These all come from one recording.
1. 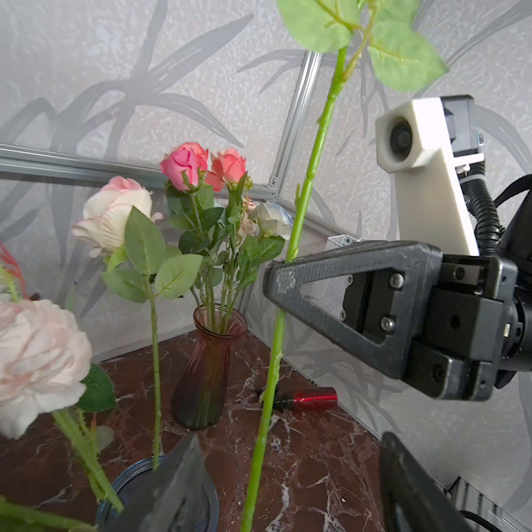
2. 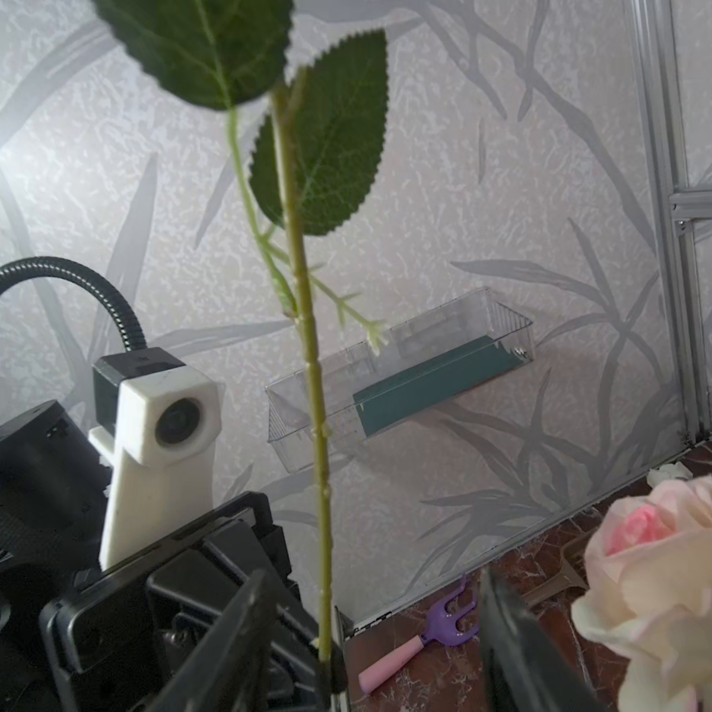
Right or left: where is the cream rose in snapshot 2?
Right

